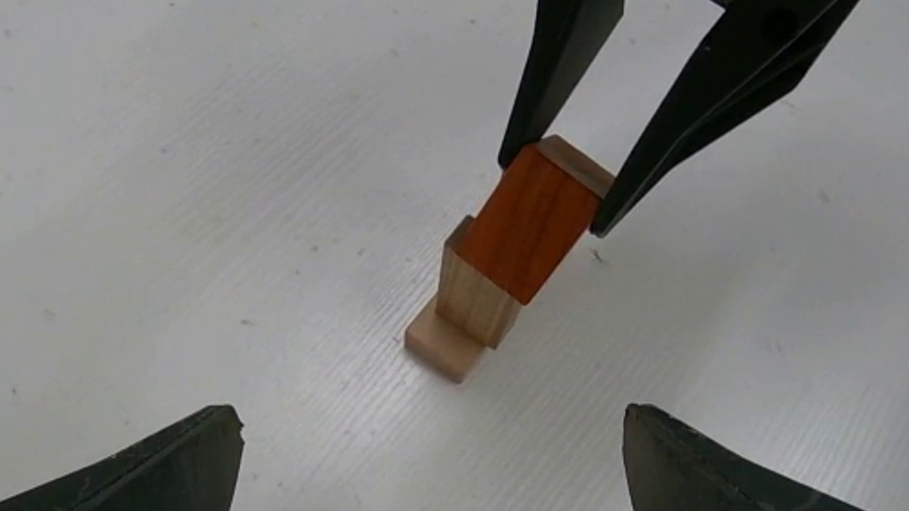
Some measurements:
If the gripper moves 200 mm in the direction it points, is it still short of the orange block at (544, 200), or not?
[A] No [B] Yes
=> A
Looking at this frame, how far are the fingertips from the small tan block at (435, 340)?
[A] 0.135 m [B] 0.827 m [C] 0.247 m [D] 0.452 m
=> A
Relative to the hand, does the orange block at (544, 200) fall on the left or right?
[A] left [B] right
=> B
